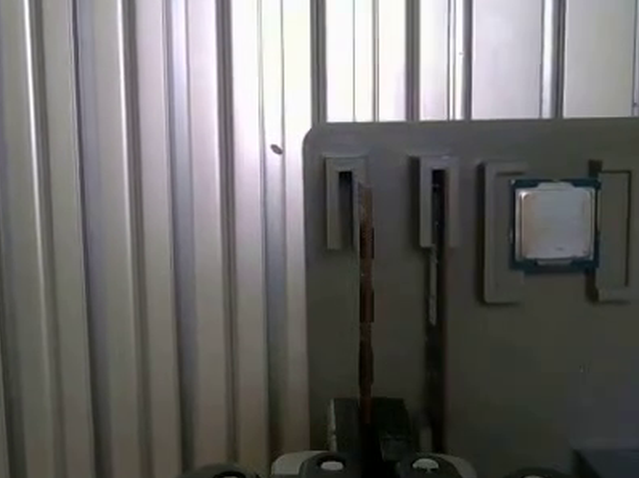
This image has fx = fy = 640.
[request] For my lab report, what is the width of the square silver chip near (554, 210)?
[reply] 1.3 in
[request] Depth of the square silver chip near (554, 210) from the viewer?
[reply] 10.0 in
